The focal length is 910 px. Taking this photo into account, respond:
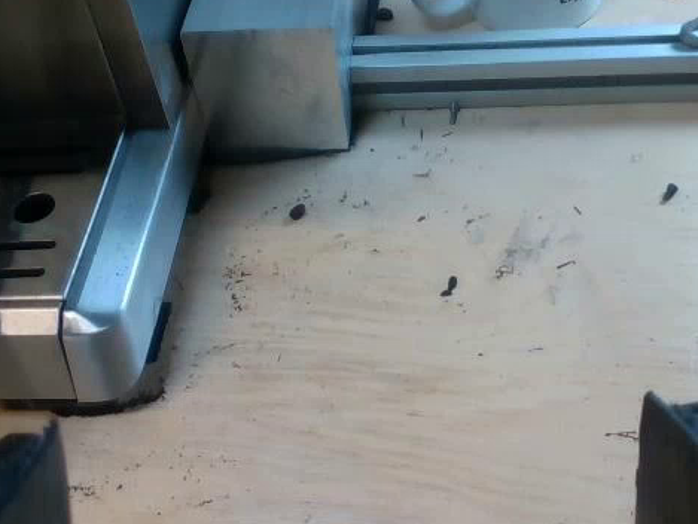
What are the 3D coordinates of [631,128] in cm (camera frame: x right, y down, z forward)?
(15.1, -7.1, 49.3)

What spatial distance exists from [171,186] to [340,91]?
0.10 m

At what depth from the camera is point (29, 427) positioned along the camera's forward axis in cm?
40.3

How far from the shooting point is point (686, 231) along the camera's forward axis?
17.26 inches

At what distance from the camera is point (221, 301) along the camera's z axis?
17.41 inches

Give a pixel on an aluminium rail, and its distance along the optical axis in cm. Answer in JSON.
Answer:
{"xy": [569, 67], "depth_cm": 49.3}

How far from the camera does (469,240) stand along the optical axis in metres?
0.45

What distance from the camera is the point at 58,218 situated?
1.331ft

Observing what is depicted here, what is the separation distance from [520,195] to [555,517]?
0.589 ft

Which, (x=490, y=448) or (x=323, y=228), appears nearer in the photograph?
(x=490, y=448)

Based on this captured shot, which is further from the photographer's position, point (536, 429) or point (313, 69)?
point (313, 69)

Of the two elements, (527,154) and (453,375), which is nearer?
(453,375)

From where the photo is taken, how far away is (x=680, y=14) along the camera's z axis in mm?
559

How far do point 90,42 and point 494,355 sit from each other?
0.23m

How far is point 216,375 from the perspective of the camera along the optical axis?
41.1 centimetres

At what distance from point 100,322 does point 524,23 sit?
12.74 inches

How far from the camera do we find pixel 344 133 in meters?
0.50

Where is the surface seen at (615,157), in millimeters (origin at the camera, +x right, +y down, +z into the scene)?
(139, -55, 479)
